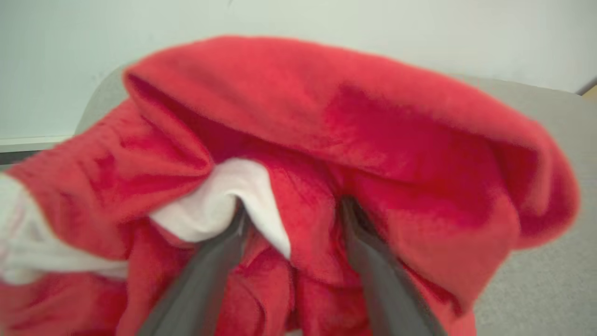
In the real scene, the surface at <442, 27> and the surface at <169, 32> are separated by 0.457 m, point to point.
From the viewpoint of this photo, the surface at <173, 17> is 0.314 m away.
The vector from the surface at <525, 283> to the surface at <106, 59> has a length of 0.554 m.
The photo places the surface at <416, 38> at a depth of 0.404 m.
